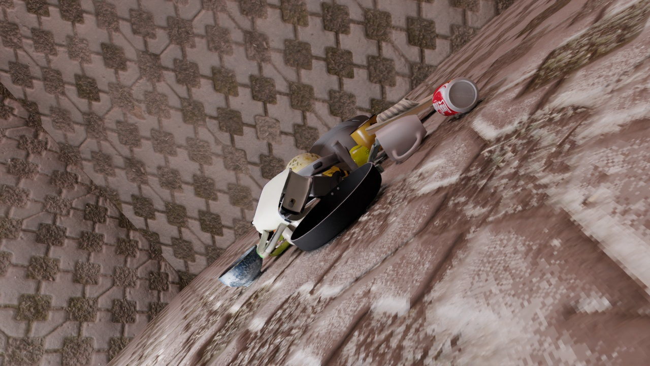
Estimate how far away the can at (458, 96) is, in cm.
87.5
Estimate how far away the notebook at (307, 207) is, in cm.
137.2
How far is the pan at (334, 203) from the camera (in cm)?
92.1
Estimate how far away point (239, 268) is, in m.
1.034
